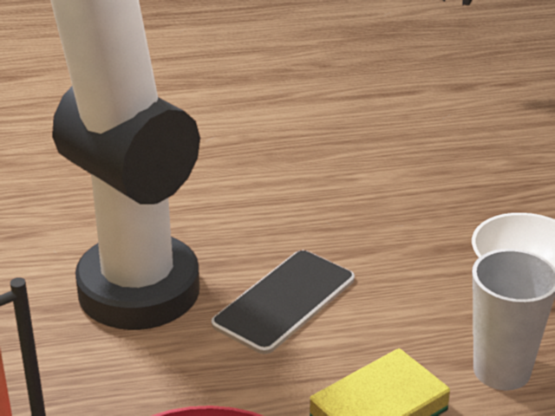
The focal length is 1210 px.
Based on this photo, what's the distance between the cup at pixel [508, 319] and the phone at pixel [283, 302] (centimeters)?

About 23.9 centimeters, straight-line.

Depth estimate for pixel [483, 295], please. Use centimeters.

Approximately 102.4 centimeters.

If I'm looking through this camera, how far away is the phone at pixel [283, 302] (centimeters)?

Around 116.8 centimeters.

